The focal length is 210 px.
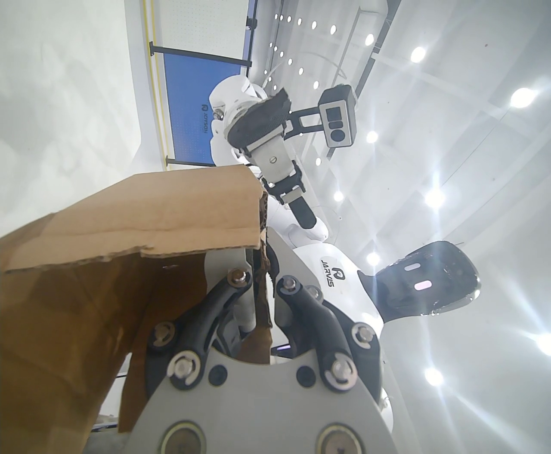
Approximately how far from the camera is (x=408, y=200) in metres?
3.929

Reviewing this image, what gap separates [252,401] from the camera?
5.5cm

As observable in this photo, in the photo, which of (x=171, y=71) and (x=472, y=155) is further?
(x=472, y=155)

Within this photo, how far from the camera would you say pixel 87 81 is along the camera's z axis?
0.328m

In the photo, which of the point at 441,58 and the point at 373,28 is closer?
the point at 441,58

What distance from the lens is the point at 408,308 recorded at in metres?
0.511

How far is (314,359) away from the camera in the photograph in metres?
0.065

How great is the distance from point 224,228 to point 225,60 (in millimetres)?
3080

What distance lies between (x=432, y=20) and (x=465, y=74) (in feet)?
3.990

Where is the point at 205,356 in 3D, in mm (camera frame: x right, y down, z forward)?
(-19, 41, 66)

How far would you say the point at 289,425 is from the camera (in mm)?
50

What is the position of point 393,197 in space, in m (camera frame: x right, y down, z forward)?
(2.691, -0.683, 4.174)

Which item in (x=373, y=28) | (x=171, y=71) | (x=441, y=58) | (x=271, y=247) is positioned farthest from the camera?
(x=373, y=28)

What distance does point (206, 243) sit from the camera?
7.5 cm

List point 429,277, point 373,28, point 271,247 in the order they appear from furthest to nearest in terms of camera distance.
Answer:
point 373,28 > point 429,277 > point 271,247

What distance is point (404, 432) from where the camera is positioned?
3331 mm

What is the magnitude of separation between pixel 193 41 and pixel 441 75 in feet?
12.923

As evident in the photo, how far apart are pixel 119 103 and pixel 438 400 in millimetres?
5153

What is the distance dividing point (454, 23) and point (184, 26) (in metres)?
4.126

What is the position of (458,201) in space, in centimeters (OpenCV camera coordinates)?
(321.3, -47.5, 322.0)

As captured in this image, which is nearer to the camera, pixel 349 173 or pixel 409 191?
pixel 409 191

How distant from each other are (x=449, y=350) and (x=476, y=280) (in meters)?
3.997

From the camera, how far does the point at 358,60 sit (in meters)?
4.520
